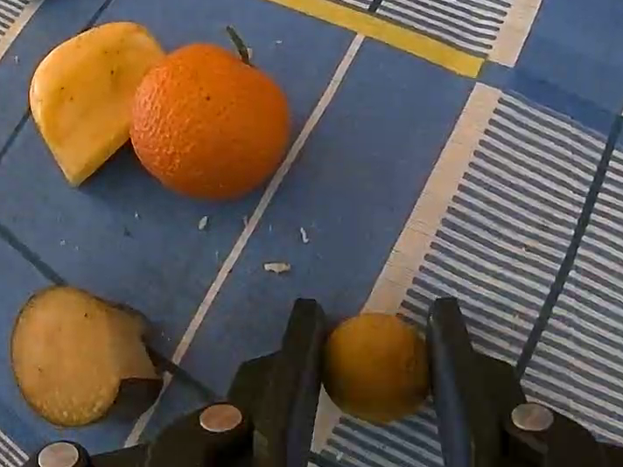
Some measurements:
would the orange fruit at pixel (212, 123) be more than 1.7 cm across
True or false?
true
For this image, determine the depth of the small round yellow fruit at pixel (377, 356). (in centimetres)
~10.6 cm
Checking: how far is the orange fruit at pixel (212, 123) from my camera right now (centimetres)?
~11.3 cm
